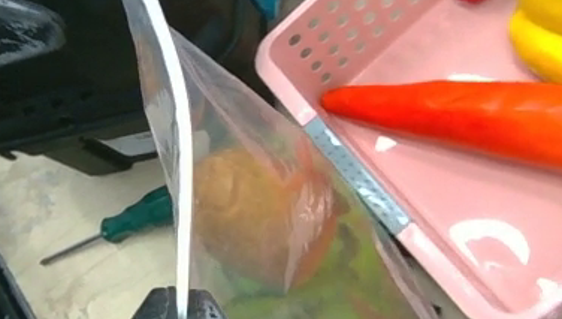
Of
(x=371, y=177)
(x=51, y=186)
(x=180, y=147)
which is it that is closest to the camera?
(x=180, y=147)

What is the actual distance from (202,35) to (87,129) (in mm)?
98

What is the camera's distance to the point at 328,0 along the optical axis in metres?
0.390

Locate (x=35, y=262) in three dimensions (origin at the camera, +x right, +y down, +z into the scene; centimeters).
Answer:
(-20.5, 8.6, 52.1)

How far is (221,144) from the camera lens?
160mm

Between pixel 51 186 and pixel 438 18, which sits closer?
pixel 438 18

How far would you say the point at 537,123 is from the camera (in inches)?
13.72

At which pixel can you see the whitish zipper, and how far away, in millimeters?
[186,178], 141 millimeters

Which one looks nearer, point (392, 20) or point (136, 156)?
point (392, 20)

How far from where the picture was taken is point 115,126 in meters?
0.391

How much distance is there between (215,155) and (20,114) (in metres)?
0.283

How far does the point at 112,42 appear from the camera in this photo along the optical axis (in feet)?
1.093

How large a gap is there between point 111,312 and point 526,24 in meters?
0.334

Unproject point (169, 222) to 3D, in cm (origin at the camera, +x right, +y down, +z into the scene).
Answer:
(-8.2, 4.6, 46.9)

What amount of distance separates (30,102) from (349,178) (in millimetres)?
202

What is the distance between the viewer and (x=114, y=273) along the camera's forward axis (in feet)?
1.580

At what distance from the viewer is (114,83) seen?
1.197 feet

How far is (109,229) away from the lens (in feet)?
1.561
